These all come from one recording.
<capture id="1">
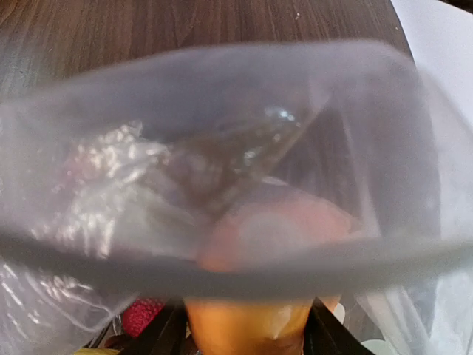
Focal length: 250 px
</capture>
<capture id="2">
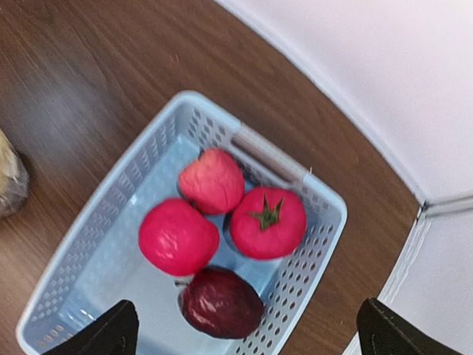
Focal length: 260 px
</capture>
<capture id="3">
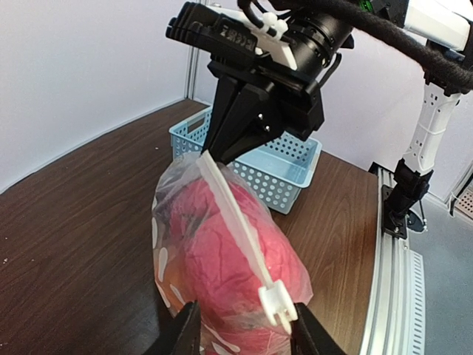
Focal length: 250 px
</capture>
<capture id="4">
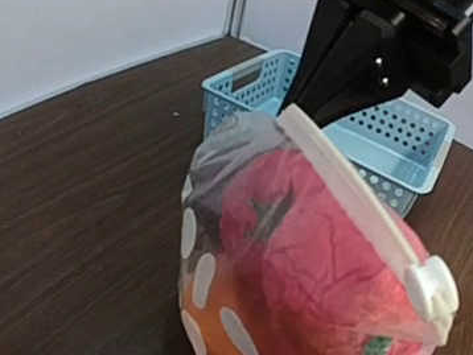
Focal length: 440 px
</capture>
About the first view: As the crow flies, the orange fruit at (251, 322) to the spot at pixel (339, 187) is 204 millimetres.
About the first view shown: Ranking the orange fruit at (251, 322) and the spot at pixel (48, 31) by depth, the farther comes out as the spot at pixel (48, 31).
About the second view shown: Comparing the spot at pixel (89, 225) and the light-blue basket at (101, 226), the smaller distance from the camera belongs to the spot at pixel (89, 225).
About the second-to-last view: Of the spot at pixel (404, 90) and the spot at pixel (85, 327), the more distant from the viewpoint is the spot at pixel (404, 90).
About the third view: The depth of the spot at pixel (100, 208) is 394 millimetres.
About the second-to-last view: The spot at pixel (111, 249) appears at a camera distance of 338 millimetres.
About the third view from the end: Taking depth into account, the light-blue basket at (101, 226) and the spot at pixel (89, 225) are 35 millimetres apart.
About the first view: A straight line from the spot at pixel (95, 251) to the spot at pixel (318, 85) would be 260 millimetres long.
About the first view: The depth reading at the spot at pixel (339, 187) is 244 millimetres.
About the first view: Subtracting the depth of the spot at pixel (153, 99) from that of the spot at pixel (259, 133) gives 28 millimetres.
